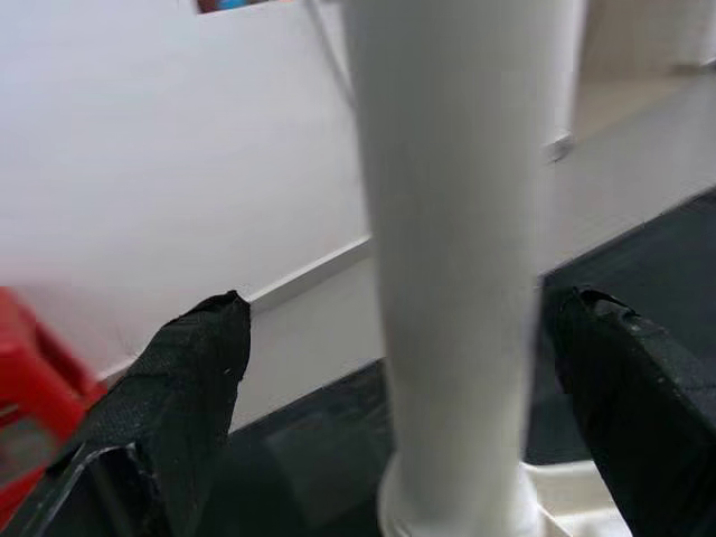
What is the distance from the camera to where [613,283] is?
0.28 m

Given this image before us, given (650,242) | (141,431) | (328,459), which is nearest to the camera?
(141,431)

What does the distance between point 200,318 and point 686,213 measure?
37.3 centimetres

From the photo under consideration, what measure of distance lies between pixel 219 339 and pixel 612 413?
7.1 centimetres

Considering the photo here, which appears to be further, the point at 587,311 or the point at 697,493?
the point at 587,311

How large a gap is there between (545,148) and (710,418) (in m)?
0.05

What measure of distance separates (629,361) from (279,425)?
7.90 inches

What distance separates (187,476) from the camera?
0.07 metres

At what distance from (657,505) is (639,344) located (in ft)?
0.08

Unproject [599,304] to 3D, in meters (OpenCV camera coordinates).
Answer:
(0.047, 0.009, 0.088)

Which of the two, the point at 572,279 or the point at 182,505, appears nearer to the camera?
the point at 182,505

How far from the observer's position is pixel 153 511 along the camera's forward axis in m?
0.06

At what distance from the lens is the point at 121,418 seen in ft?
0.20

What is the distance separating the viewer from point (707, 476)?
60mm

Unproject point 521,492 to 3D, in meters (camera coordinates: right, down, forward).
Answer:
(0.055, 0.079, 0.152)

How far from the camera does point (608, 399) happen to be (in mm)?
78

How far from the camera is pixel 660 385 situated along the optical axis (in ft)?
0.22

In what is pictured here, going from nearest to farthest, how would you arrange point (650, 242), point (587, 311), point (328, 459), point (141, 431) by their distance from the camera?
point (141, 431)
point (587, 311)
point (328, 459)
point (650, 242)

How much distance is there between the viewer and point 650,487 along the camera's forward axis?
6.8 centimetres

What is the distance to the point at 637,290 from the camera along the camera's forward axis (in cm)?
27.5

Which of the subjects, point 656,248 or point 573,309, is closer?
point 573,309

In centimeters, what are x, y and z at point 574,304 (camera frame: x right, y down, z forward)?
(4.4, 0.9, 9.2)

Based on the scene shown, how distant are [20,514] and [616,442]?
0.277ft
